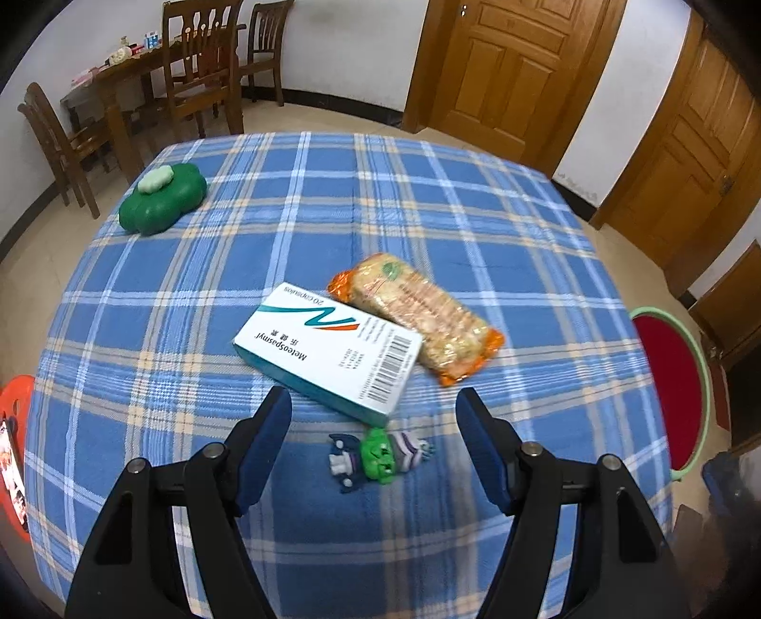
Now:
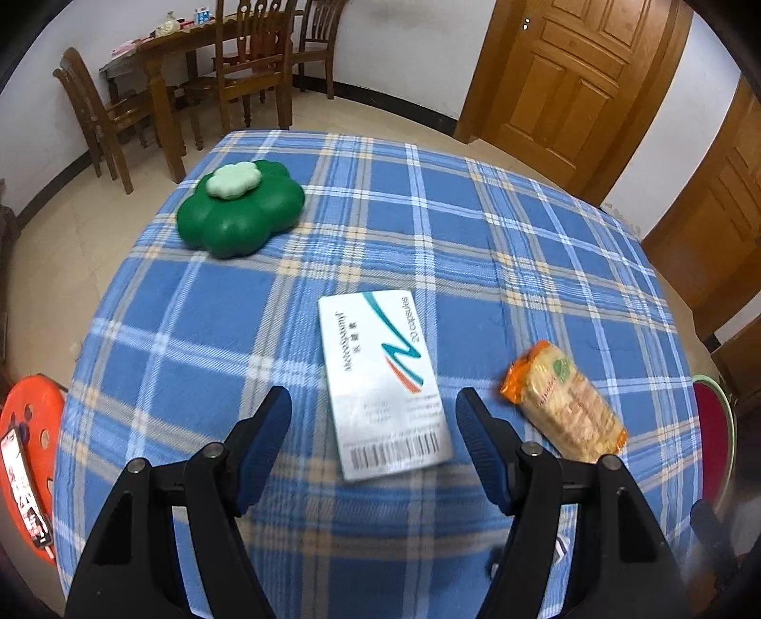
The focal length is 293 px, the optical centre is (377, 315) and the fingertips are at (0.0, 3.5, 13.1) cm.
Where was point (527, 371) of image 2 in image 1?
[354, 273]
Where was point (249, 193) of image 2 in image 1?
[165, 186]
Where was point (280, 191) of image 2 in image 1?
[187, 182]
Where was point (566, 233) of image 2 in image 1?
[449, 178]
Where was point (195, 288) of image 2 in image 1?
[129, 258]
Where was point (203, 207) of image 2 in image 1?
[136, 201]
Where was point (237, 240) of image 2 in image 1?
[155, 219]
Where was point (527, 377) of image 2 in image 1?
[352, 277]
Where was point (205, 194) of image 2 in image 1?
[138, 193]
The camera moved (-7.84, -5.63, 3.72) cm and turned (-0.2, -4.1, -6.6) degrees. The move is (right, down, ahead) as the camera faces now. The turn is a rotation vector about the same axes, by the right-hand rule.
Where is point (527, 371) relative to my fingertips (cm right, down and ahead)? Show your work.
Same point in image 1: (354, 273)
Lens distortion: too large to triangulate
Depth by eye: about 13.9 cm
Right of the camera: about 8.0 cm
Down from the camera: about 3.0 cm
From the fingertips = (right, down, depth) - fingertips = (8.0, 3.0, 13.9) - (0.0, 3.5, 13.1) = (8.0, -0.5, 0.8) cm
Between the fingers? no
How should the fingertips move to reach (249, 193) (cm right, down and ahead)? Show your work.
Same point in image 1: (165, 186)
Lens distortion: too large to triangulate
Depth by eye: about 17.1 cm
Right of the camera: about -8.6 cm
Down from the camera: about -8.1 cm
From the fingertips = (right, down, depth) - fingertips = (-8.6, -8.1, 17.1) - (0.0, 3.5, 13.1) = (-8.6, -11.6, 4.0) cm
Between the fingers? no
